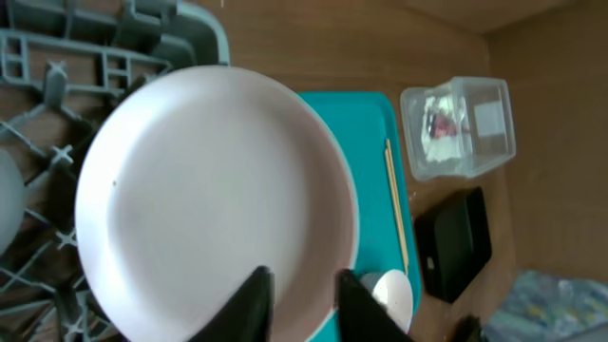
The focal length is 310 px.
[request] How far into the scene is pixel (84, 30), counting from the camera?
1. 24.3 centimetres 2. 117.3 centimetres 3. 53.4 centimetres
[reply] 1. 24.3 centimetres
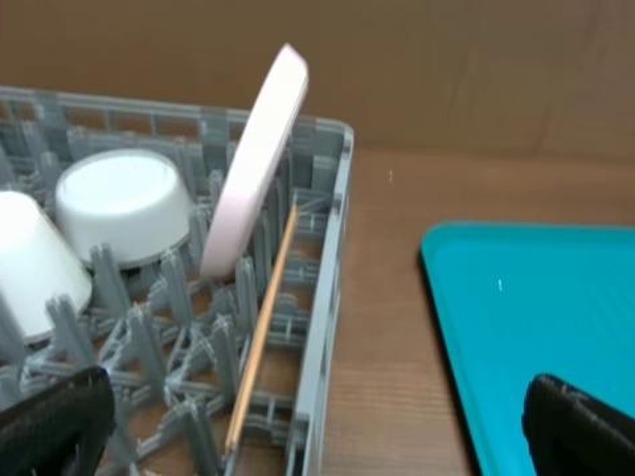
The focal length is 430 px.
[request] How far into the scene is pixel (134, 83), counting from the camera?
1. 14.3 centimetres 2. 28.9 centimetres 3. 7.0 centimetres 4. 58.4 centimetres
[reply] 4. 58.4 centimetres
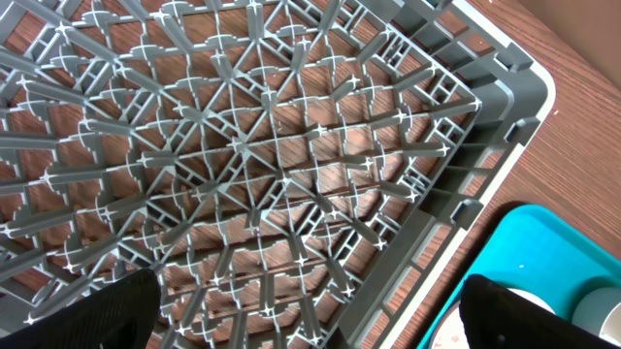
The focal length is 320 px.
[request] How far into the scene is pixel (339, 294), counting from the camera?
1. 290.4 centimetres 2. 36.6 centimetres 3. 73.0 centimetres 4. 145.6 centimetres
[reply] 2. 36.6 centimetres
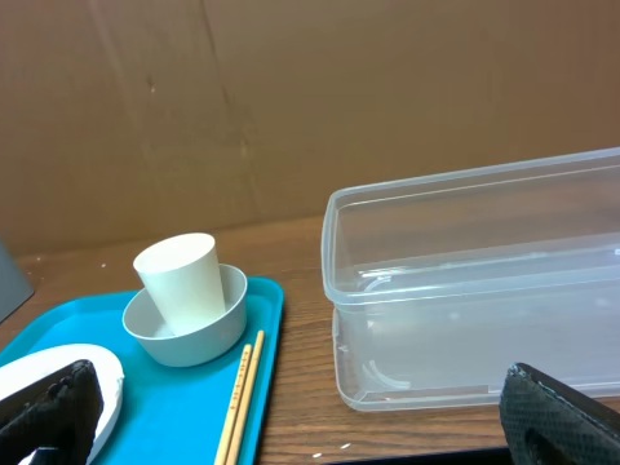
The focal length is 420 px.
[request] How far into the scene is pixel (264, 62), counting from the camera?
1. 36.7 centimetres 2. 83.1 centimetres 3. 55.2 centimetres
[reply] 3. 55.2 centimetres
